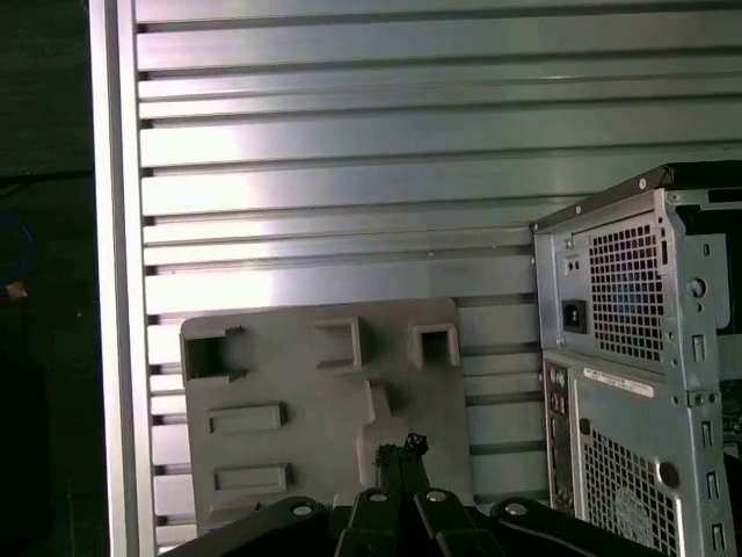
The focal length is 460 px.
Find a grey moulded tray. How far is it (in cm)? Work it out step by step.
Pixel: (297, 391)
Edge pixels: (189, 426), (464, 399)
Span in pixels = sqrt((464 - 189)^2 + (426 - 399)^2) = 276 px
Physical span ≈ 21.4 cm
Distance = focal length * physical span / span in pixels = 460 * 21.4 / 276 = 35.7 cm
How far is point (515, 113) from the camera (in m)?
0.371
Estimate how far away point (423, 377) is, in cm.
35.9
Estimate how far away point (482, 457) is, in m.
0.365
